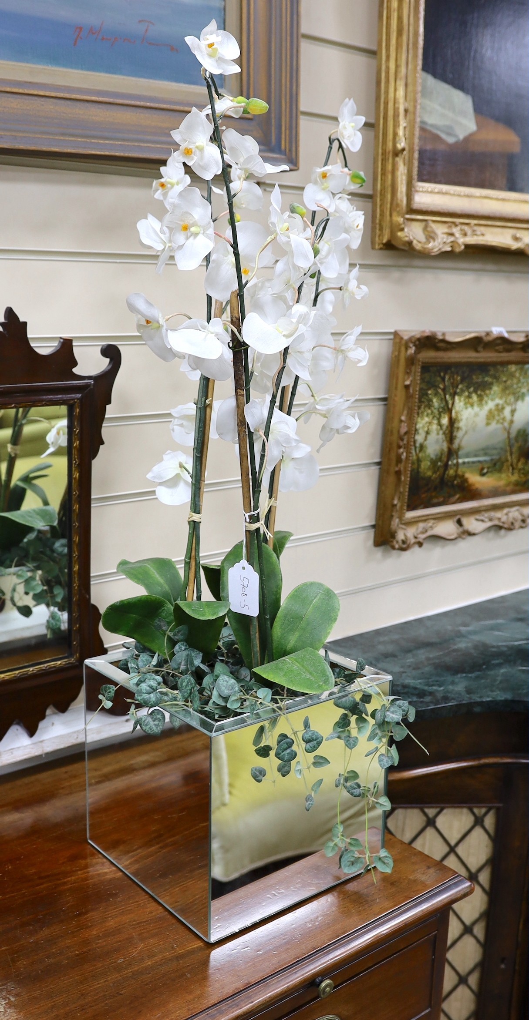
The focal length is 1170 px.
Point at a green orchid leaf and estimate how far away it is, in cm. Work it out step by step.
Location: (271, 592)
Opposite edges: (246, 664), (264, 545)
Size in the image = √((264 - 246)² + (664 - 545)²) = 120 px
True size ≈ 15.3 cm
Depth = focal length · true size / size in the image = 1170 · 15.3 / 120 = 149.2 cm
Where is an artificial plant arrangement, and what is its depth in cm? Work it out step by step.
Location: (272, 456)
Opposite edges: (229, 34), (352, 872)
Size in the image = √((352 - 229)² + (872 - 34)²) = 847 px
True size ≈ 102.2 cm
Depth = focal length · true size / size in the image = 1170 · 102.2 / 847 = 141.2 cm
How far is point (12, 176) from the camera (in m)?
1.586
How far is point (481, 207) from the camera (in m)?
2.117
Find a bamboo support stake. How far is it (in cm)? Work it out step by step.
Location: (242, 444)
Opposite edges: (233, 291), (257, 664)
Size in the image = √((257 - 233)² + (664 - 291)²) = 374 px
True size ≈ 43.2 cm
Depth = focal length · true size / size in the image = 1170 · 43.2 / 374 = 135.1 cm
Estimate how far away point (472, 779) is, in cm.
204.9
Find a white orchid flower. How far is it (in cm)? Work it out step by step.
Location: (291, 233)
Opposite edges: (272, 192), (308, 268)
Size in the image = √((308 - 272)² + (268 - 192)²) = 84 px
True size ≈ 9.4 cm
Depth = focal length · true size / size in the image = 1170 · 9.4 / 84 = 130.9 cm
